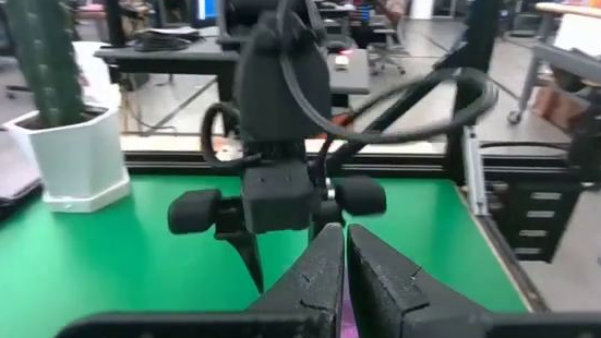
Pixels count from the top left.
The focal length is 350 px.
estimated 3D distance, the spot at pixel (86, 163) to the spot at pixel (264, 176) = 41 cm
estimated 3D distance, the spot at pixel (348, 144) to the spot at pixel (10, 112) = 424 cm
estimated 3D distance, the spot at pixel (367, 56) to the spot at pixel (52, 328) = 129 cm
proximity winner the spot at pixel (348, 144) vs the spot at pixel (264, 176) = the spot at pixel (264, 176)
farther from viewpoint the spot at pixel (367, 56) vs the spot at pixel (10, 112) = the spot at pixel (10, 112)
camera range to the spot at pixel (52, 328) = 38 cm
